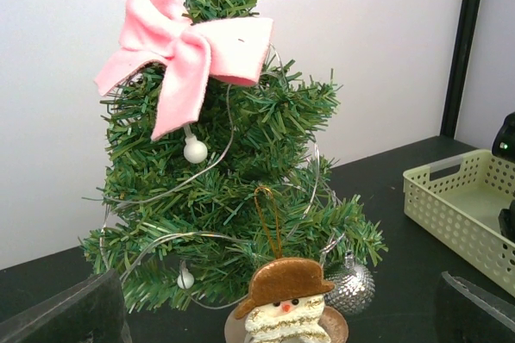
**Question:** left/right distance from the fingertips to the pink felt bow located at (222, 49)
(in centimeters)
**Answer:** 3.2 centimeters to the left.

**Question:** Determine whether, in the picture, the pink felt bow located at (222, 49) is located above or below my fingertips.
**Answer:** Above.

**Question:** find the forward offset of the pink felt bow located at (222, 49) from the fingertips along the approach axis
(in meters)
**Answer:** Approximately 0.121 meters.

